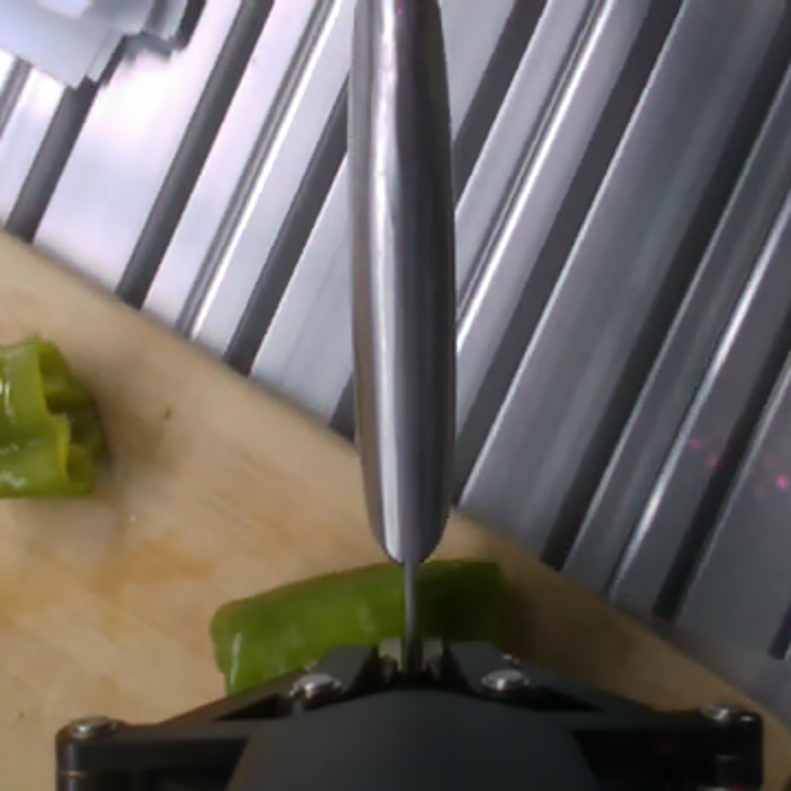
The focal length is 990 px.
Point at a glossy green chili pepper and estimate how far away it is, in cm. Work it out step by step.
Position in the image: (25, 407)
Edge pixels: (19, 343), (40, 495)
Size in the image = sqrt((40 - 19)^2 + (495 - 343)^2) = 153 px
Physical size: about 4.3 cm
Depth = focal length * physical size / size in the image = 990 * 4.3 / 153 = 27.8 cm
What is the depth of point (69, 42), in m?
0.31
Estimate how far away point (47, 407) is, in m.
0.28
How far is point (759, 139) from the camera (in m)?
0.32
